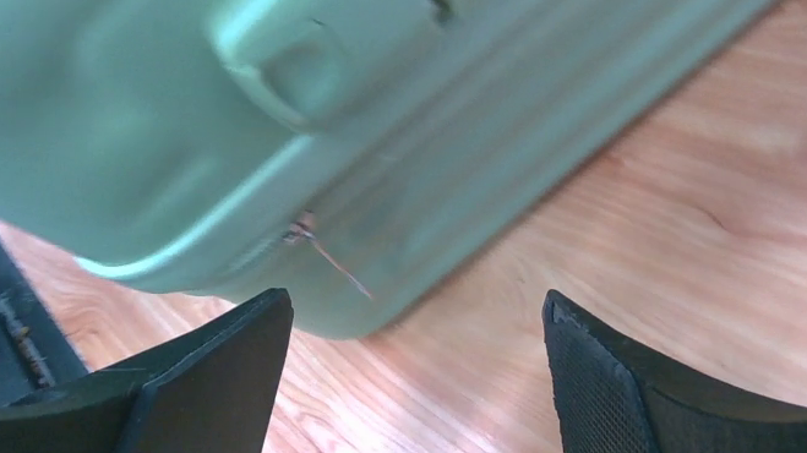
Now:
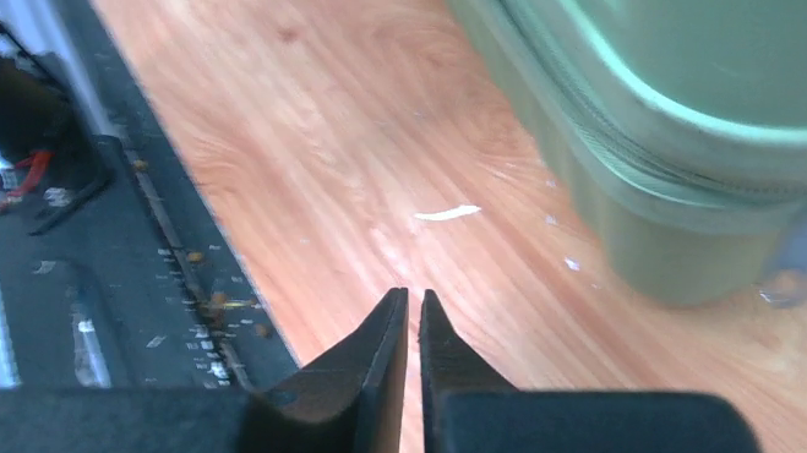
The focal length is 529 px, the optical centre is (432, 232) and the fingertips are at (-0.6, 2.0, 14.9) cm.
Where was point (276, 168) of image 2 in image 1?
[129, 298]
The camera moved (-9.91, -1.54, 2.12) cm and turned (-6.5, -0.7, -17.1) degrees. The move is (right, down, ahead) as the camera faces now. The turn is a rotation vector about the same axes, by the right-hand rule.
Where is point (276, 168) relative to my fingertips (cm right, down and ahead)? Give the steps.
Same point in image 1: (129, 298)
Lens distortion: small
Corrected for the turn = (129, 298) rotated by (6.5, 0.7, 17.1) degrees = (140, 148)
Parallax in x = 140 - 276 = -136 px
Pixels from centre = 140 - 432 = -292 px
Depth = (focal length × move right - pixels from centre × move ahead) / parallax = (529 × (-9.91) - (-292) × 2.12) / (-136) = (-5242.39 - (-619.04)) / (-136) = -4623.35 / (-136) = 34.0 cm
Right of the camera = (x - centre x) × depth / focal length = (276 - 432) × 34.0 / 529 = -10.0 cm
Down from the camera = (y - centre y) × depth / focal length = (168 - 232) × 34.0 / 529 = -4.1 cm
Offset = (right, down, depth) - fingertips = (-10.0, -4.1, 34.0) - (-0.6, 2.0, 14.9) = (-9.4, -6.1, 19.1) cm
Would closing now pinch that exact spot? no
